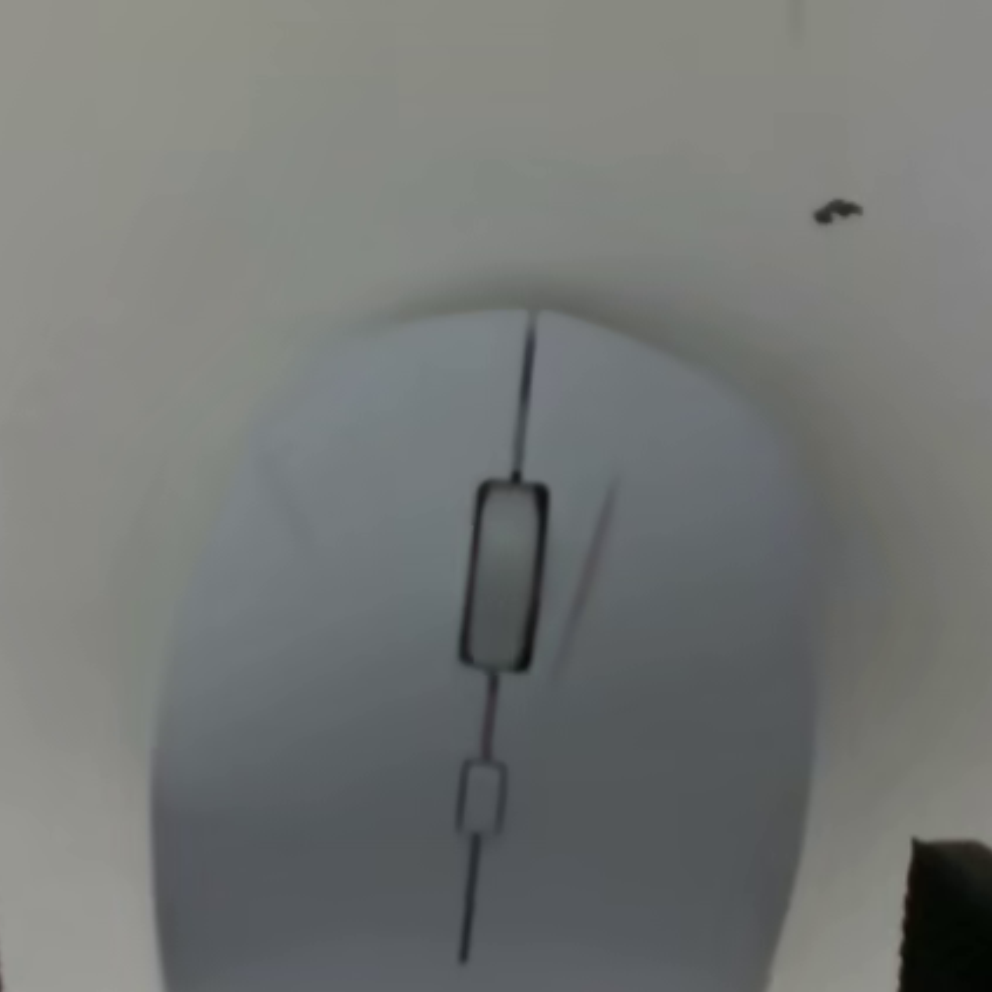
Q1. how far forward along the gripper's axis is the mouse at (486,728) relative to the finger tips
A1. 11 mm

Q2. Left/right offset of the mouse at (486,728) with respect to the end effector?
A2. right: 5 mm

